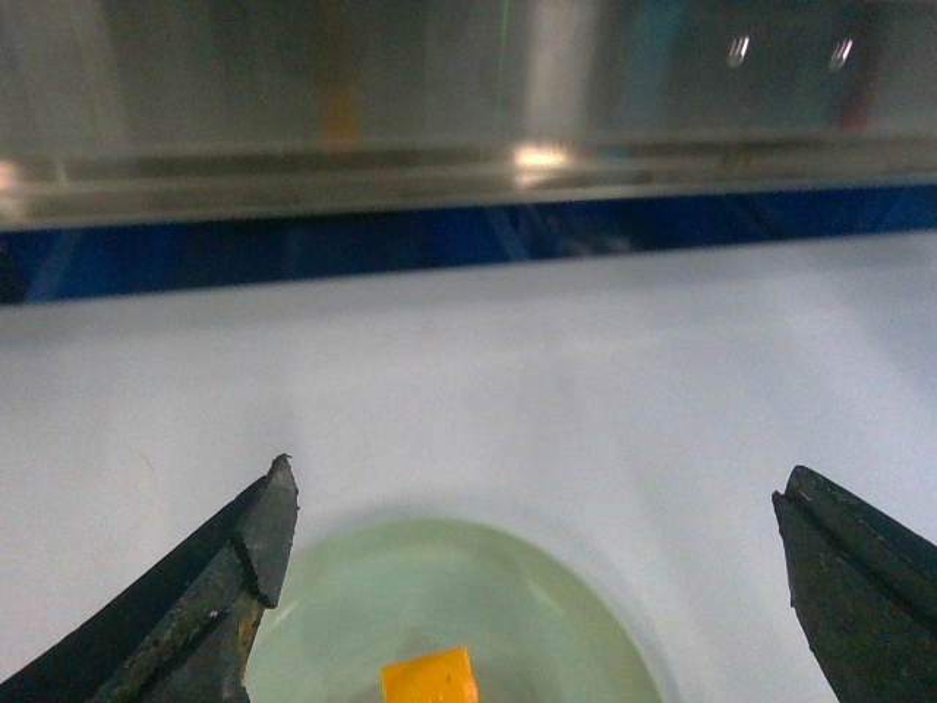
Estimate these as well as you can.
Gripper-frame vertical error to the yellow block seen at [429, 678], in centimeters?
down by 11.0

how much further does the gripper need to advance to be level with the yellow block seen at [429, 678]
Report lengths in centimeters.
3.5

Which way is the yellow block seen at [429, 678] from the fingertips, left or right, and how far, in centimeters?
left by 2.4

